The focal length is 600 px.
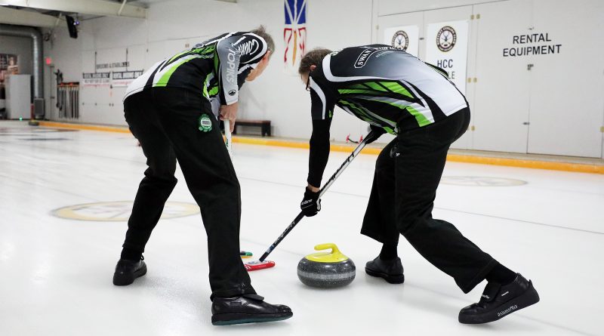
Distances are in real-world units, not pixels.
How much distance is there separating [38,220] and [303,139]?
28.6ft

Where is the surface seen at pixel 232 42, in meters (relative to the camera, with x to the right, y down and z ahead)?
(-0.26, -0.48, 2.29)

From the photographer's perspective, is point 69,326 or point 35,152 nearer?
point 69,326

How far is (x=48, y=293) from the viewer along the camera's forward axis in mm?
2475

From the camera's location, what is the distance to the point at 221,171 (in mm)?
2186

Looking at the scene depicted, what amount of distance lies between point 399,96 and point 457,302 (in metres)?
0.88

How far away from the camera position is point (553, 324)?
2199 mm

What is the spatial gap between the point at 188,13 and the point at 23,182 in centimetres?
1031

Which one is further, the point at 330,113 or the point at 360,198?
the point at 360,198

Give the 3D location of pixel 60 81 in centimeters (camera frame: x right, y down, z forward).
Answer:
(-854, -304, 2117)

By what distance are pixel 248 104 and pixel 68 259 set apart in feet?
36.6

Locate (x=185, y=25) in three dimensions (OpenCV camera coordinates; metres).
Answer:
(-3.01, -3.68, 15.48)

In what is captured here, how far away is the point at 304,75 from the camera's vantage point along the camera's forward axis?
2.62 m

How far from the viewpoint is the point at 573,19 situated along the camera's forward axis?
8.73m

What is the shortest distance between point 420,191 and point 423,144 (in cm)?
18

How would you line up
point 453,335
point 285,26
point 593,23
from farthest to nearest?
point 285,26 > point 593,23 > point 453,335

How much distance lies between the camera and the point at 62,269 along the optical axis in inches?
112

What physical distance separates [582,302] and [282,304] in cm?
125

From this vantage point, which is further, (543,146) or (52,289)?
(543,146)

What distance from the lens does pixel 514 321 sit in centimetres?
224

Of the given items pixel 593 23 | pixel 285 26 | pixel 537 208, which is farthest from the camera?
pixel 285 26

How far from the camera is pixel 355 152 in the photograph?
270 centimetres

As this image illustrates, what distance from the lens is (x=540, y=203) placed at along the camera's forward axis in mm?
5086
